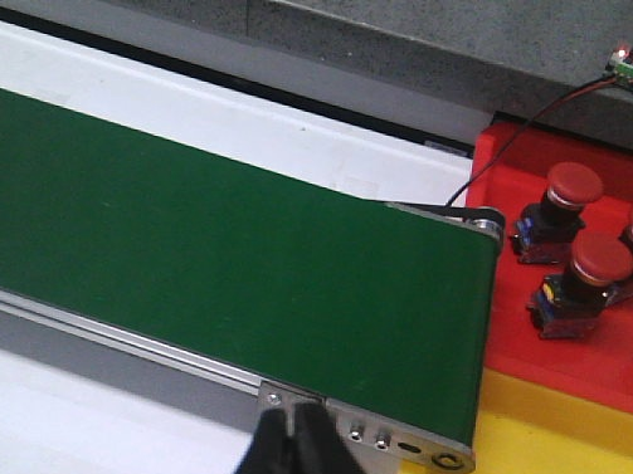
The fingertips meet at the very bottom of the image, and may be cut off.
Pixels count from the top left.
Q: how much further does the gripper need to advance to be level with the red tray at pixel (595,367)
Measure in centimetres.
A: 28.3cm.
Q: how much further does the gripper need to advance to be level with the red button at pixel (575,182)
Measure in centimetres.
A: 32.7cm.
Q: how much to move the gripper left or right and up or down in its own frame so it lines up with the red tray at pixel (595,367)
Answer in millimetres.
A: 205mm to the right, 130mm down.
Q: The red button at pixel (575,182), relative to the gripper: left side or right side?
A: Right.
